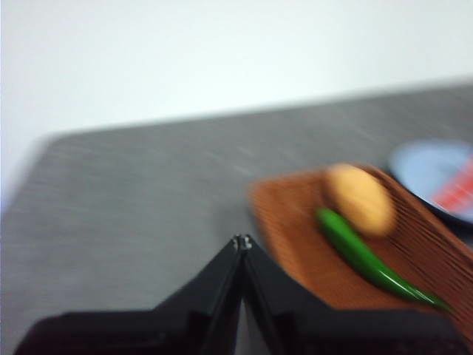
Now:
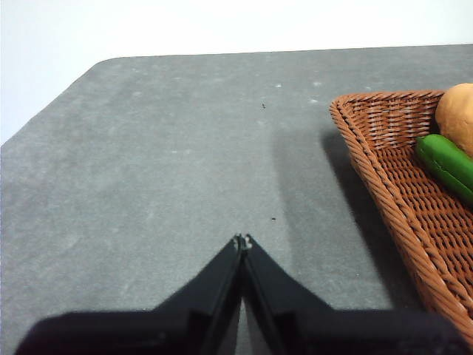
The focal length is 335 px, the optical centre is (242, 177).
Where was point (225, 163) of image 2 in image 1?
[174, 241]
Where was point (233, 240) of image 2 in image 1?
on the gripper
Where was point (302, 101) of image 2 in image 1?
[234, 168]
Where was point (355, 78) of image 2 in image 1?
[275, 138]
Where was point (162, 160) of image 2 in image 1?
[121, 247]
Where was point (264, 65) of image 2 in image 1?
[200, 132]
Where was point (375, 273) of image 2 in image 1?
hidden
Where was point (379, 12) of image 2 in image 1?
[289, 75]
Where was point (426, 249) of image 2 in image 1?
hidden
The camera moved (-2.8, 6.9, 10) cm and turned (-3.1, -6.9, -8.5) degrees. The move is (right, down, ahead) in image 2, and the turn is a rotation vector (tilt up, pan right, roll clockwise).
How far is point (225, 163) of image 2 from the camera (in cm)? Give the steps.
Same point in image 1: (174, 241)
Lens distortion: small
With the camera's turn undone = (174, 241) rotated by (3.1, 6.9, 8.5) degrees = (208, 214)
Parallax in y = 214 − 163 = 51 px
Pixels from centre = 214 − 177 = 37 px
Depth = (focal length × move down − pixels from centre × move ahead) ÷ parallax = (335 × 6.9 − 37 × 10) ÷ 51 = (2311.5 − 370) ÷ 51 = 1941.5 ÷ 51 = 38.1 cm
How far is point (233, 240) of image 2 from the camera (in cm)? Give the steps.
Same point in image 1: it moves with the camera, so can't triangulate
Depth ≈ 12.5 cm
